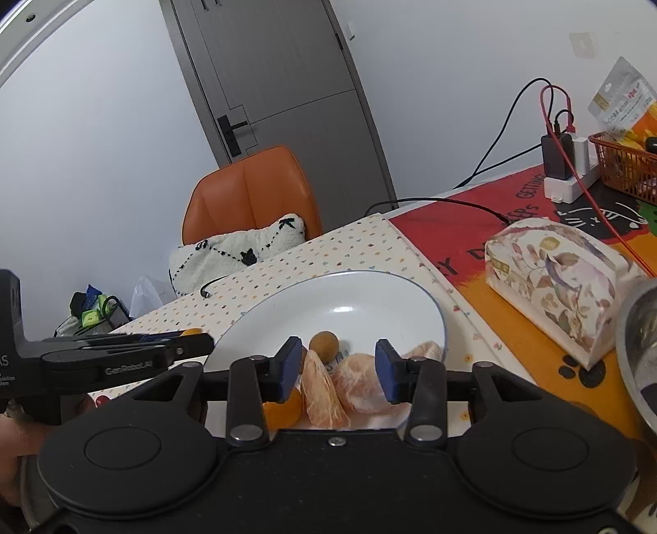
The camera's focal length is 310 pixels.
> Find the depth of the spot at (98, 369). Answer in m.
Approximately 0.12 m
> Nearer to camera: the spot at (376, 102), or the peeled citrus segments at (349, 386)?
The peeled citrus segments at (349, 386)
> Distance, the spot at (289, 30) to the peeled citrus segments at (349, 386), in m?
Approximately 1.81 m
